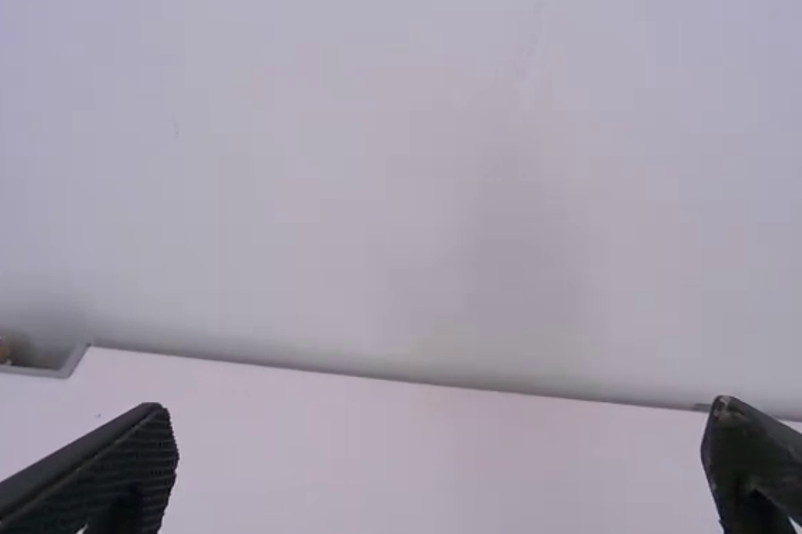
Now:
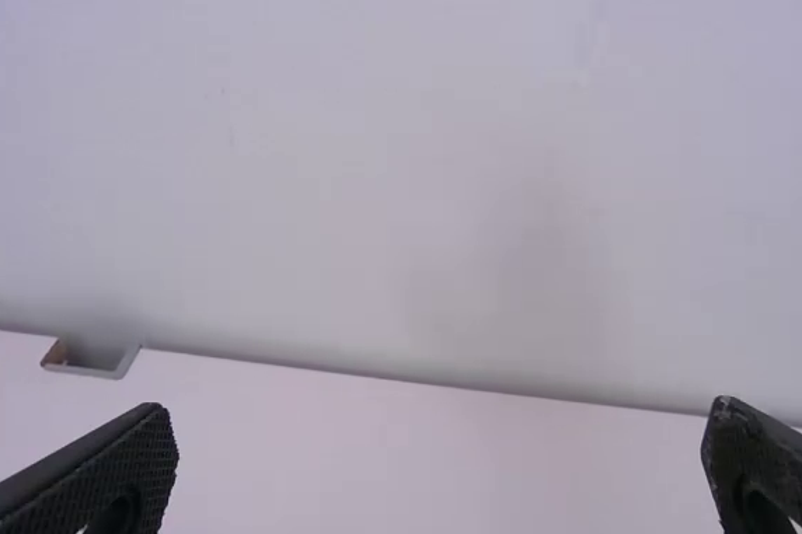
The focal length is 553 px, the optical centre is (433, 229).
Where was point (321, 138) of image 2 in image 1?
[270, 130]
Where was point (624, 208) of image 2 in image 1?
[575, 200]
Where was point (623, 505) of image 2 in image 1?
[576, 494]
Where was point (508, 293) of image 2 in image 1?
[463, 286]
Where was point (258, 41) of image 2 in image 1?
[201, 30]
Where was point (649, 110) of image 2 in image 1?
[596, 103]
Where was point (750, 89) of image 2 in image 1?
[693, 82]
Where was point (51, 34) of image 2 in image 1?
out of view
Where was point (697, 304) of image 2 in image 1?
[648, 296]
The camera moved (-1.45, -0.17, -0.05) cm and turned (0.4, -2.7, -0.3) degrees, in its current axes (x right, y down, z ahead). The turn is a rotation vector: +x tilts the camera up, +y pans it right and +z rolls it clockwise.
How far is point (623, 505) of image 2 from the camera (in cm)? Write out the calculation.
Same point in image 1: (576, 494)
Lens distortion: small
Corrected for the turn = (576, 494) rotated by (-0.4, 2.7, 0.3) degrees = (603, 503)
Shift in x = 603 - 623 = -20 px
Pixels from centre = 603 - 433 = 170 px
Depth = (focal length * move right - pixels from centre * move ahead) / shift = (553 * (-1.45) - 170 * (-0.05)) / (-20) = (-801.85 - (-8.5)) / (-20) = -793.35 / (-20) = 39.7 cm
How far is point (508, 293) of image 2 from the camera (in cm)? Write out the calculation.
Same point in image 1: (463, 286)
Lens distortion: small
Corrected for the turn = (463, 286) rotated by (-0.4, 2.7, 0.3) degrees = (489, 290)
Shift in x = 489 - 508 = -19 px
Pixels from centre = 489 - 433 = 56 px
Depth = (focal length * move right - pixels from centre * move ahead) / shift = (553 * (-1.45) - 56 * (-0.05)) / (-19) = (-801.85 - (-2.8)) / (-19) = -799.05 / (-19) = 42.1 cm
